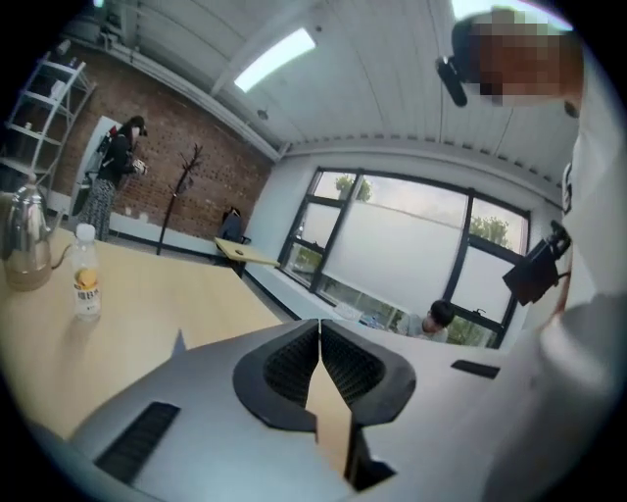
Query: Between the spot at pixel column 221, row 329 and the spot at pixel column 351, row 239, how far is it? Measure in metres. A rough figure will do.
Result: Roughly 2.01 metres.
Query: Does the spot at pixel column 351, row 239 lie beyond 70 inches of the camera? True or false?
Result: true
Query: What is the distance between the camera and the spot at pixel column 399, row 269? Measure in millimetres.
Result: Close to 1760 millimetres.
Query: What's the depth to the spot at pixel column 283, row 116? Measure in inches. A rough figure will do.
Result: Somewhere near 75 inches.
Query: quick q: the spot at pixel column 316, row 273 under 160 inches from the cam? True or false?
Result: true
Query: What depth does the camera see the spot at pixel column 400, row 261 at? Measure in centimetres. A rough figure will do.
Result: The spot at pixel column 400, row 261 sits about 177 centimetres away.
